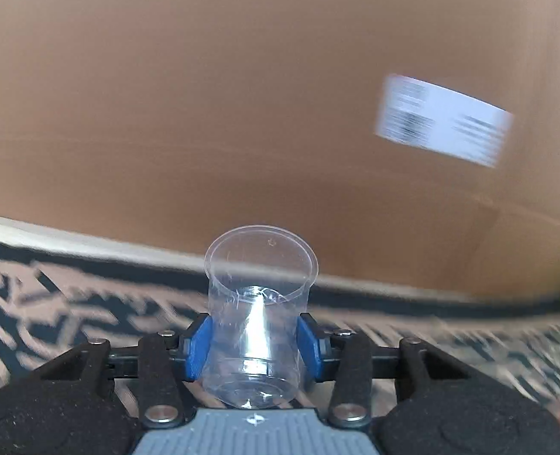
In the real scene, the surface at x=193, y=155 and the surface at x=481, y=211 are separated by 8.5 inches, point to point.
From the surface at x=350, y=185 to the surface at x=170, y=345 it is 6.0 inches.
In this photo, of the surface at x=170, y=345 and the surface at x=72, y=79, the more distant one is the surface at x=72, y=79.
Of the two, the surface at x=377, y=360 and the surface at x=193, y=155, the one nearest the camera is the surface at x=377, y=360.
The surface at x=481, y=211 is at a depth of 8.3 inches.
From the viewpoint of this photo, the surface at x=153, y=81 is 6.7 inches away.
